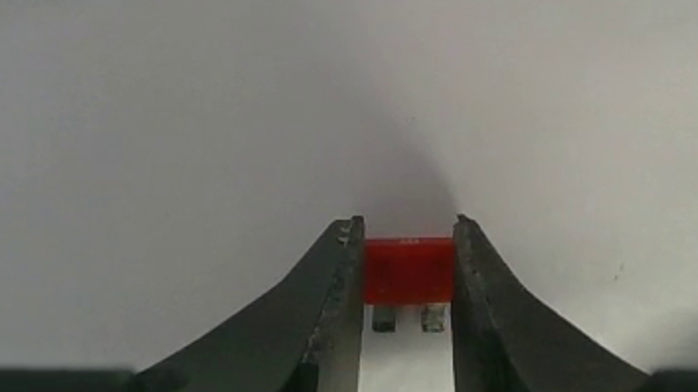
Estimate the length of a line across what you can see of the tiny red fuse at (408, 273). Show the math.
Physical size ~ 1.3 cm
Edges: (408, 238), (408, 305)
Size in the image = 305 - 238 = 67 px
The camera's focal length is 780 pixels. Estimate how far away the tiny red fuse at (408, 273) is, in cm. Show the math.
Distance from the camera = focal length * physical size / size in the image = 780 * 1.3 / 67 = 15.1 cm
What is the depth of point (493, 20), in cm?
15.1
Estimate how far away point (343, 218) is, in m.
0.152
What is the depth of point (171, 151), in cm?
14.8
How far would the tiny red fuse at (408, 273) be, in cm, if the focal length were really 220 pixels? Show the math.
Distance from the camera = focal length * physical size / size in the image = 220 * 1.3 / 67 = 4.3 cm
